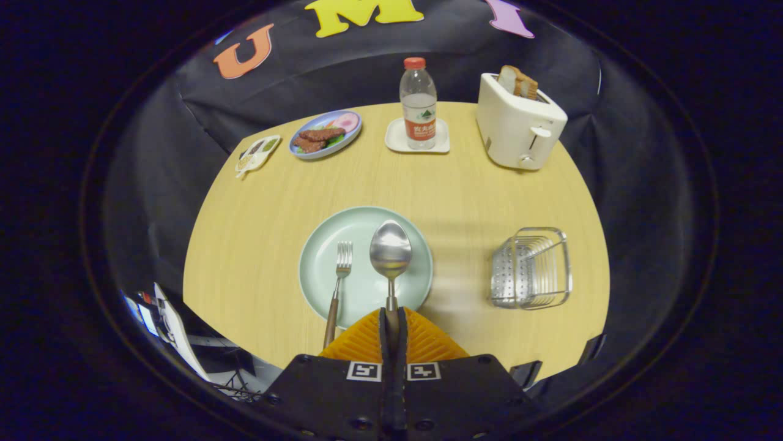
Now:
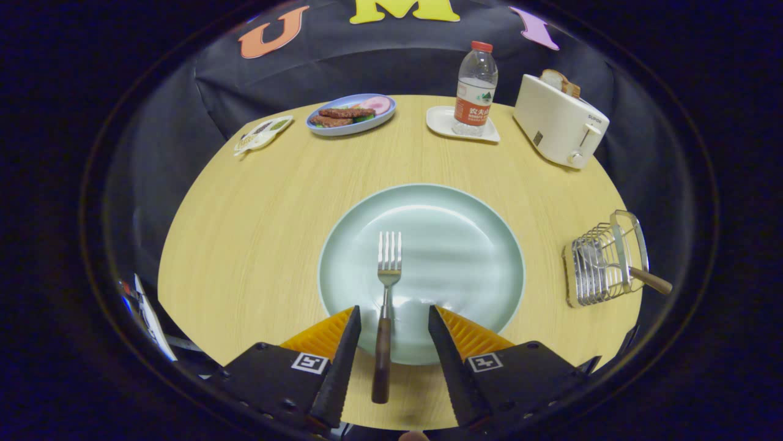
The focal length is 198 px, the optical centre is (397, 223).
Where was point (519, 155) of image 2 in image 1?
[468, 163]
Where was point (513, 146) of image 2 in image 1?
[463, 154]
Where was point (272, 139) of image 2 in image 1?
[265, 161]
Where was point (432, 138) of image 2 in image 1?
[389, 154]
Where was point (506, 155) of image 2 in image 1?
[455, 164]
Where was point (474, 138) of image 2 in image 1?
[425, 151]
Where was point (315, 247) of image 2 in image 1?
[301, 251]
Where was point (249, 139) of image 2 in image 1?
[246, 160]
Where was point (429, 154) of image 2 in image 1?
[382, 172]
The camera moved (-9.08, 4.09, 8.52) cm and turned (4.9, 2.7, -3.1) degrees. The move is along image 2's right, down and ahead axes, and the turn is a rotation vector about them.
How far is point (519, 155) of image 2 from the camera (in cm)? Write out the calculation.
Same point in image 1: (468, 163)
Lens distortion: too large to triangulate
Depth by eye ≈ 28.7 cm
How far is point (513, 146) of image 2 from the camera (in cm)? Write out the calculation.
Same point in image 1: (463, 154)
Lens distortion: too large to triangulate
Depth by eye ≈ 30.1 cm
